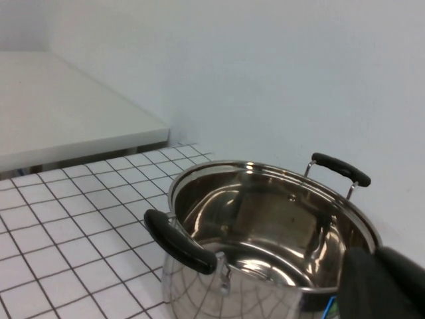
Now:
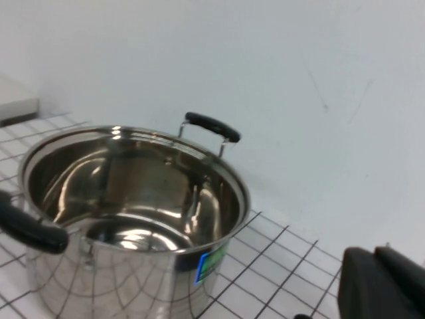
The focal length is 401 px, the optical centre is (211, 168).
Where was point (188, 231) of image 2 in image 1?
[310, 271]
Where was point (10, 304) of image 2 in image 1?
[146, 311]
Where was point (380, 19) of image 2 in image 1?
out of view
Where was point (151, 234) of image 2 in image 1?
[271, 267]
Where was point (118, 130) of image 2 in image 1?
[251, 166]
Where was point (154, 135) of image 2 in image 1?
[283, 173]
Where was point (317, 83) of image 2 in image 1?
out of view
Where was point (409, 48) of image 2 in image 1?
out of view
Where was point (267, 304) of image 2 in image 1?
out of view
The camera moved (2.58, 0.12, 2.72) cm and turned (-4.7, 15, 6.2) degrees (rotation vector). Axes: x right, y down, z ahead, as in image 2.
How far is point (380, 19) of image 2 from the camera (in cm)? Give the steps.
In image 1: out of view, so can't triangulate
Estimated depth ≈ 46.2 cm
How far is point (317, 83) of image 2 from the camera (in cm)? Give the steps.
In image 1: out of view, so can't triangulate
Estimated depth ≈ 52.8 cm
